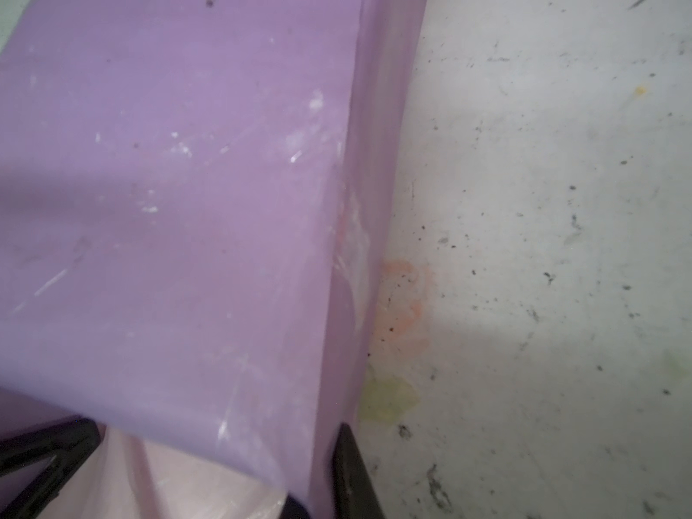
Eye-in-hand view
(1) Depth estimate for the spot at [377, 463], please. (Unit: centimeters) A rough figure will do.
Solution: 11 centimeters
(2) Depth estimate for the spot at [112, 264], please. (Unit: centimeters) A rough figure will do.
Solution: 7 centimeters
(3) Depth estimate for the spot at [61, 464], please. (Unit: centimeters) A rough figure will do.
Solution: 11 centimeters
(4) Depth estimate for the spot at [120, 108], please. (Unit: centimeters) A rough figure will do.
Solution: 8 centimeters
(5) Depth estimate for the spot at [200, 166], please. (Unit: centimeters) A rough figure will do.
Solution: 7 centimeters
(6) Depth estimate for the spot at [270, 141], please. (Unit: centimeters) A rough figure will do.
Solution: 7 centimeters
